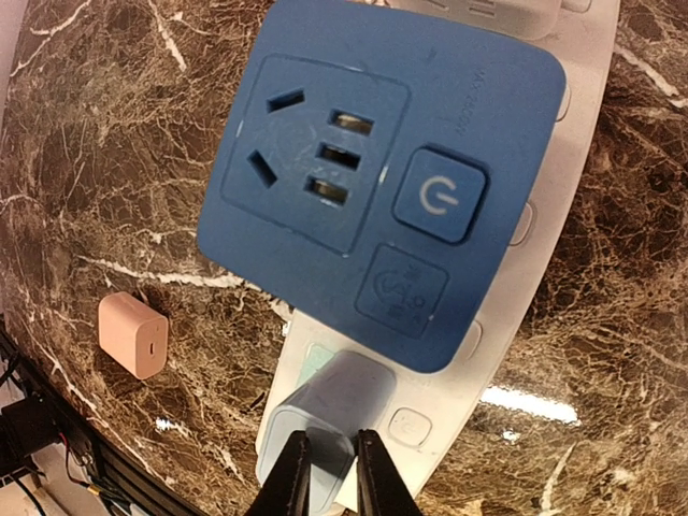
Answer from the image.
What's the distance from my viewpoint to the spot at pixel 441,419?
12.2 cm.
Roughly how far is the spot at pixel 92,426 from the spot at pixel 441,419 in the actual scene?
35.2 cm.
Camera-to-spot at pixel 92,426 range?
29.4 cm.
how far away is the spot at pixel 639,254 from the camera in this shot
11.1 cm.
